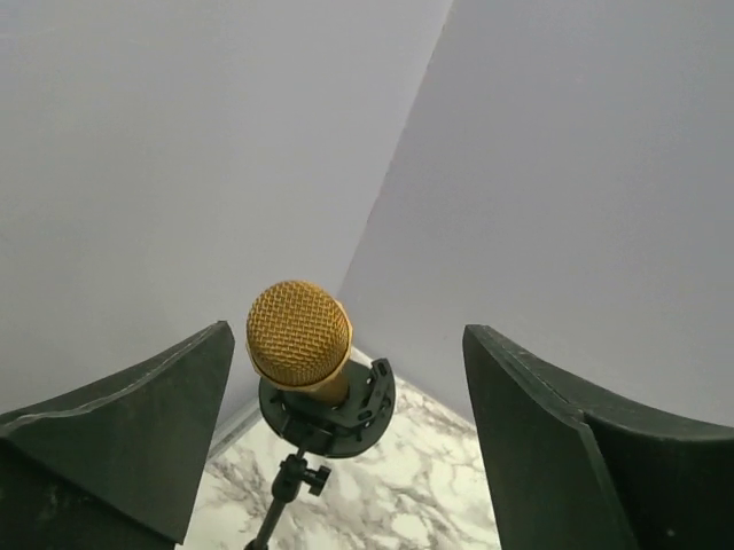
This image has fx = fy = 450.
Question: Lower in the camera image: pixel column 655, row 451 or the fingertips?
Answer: Pixel column 655, row 451

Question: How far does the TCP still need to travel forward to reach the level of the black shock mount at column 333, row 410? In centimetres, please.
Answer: 5.5

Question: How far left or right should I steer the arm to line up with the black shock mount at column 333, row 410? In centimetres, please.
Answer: left: 2.0

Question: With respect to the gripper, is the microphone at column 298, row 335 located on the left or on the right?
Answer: left

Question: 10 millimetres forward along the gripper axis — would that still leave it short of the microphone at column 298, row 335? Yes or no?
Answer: Yes

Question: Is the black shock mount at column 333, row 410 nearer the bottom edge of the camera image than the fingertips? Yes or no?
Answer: Yes

